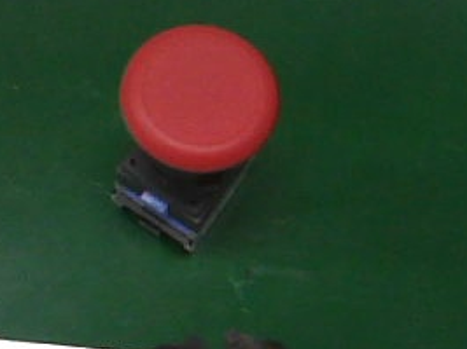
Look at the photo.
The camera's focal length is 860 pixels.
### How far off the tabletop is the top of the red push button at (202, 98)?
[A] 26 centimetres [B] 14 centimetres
B

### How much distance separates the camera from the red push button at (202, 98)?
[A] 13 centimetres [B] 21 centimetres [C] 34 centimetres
B

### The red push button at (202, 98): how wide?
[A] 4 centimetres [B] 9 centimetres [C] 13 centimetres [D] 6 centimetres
A

